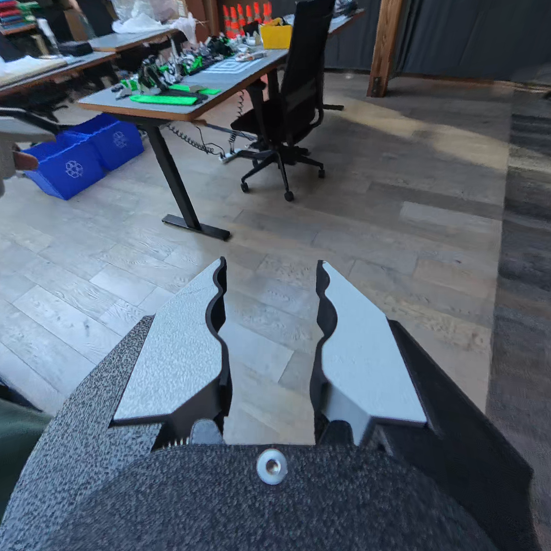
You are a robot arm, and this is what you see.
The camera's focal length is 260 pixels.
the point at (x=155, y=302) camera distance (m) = 1.47
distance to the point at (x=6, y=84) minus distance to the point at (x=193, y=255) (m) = 0.30
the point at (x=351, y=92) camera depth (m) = 3.36
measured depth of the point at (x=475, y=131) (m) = 2.42
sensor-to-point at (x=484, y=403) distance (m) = 1.00
